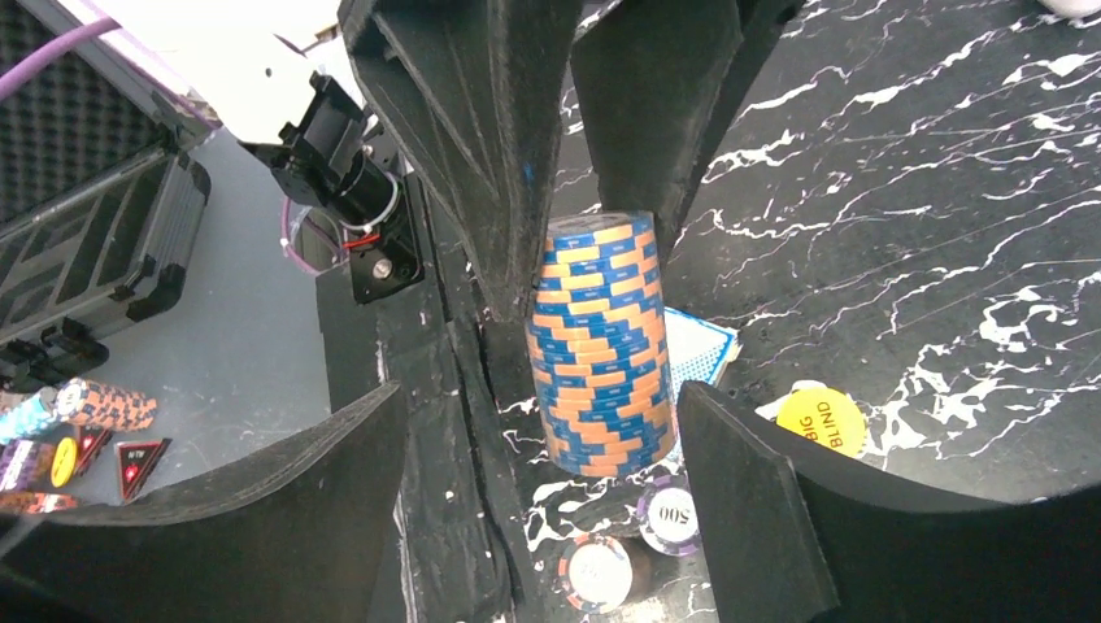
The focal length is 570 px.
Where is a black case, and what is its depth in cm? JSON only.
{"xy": [104, 187], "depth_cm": 65.0}
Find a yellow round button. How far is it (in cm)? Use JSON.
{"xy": [819, 415], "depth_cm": 34.1}
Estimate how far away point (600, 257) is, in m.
0.137
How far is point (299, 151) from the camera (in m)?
0.409
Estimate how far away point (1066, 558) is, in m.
0.042
